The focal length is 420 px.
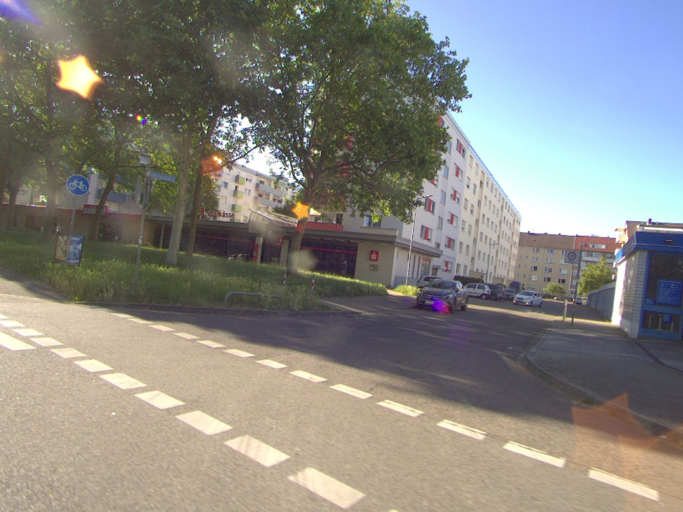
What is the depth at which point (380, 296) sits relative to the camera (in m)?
23.3

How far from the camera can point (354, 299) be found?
1944 cm

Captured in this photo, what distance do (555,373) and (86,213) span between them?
193 feet

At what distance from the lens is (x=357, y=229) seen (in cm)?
3920

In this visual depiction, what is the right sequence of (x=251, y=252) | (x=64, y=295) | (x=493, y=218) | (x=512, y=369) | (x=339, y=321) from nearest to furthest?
1. (x=512, y=369)
2. (x=64, y=295)
3. (x=339, y=321)
4. (x=251, y=252)
5. (x=493, y=218)

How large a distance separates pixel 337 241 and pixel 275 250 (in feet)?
30.6

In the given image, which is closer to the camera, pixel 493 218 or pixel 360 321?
pixel 360 321

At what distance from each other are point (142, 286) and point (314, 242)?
28.5 meters

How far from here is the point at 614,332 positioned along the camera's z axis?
18328 mm

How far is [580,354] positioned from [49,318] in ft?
40.2

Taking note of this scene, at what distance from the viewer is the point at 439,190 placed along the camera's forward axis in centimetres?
4475

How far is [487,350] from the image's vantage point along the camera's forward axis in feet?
34.0

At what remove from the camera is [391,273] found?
35030 mm

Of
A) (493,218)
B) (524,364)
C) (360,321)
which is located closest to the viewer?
(524,364)

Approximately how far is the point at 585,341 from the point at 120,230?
53.6m

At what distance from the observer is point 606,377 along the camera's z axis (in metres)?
7.60

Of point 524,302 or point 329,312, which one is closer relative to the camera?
point 329,312

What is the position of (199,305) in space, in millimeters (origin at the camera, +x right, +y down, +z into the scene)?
(-3544, 1197, 10601)

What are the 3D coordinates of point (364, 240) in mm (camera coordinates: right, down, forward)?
(1884, -1181, 34501)

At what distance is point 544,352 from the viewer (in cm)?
1062

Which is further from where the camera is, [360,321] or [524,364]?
[360,321]

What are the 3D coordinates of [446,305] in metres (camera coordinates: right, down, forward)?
(4.93, 2.20, 19.49)

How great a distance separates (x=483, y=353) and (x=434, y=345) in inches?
46.9
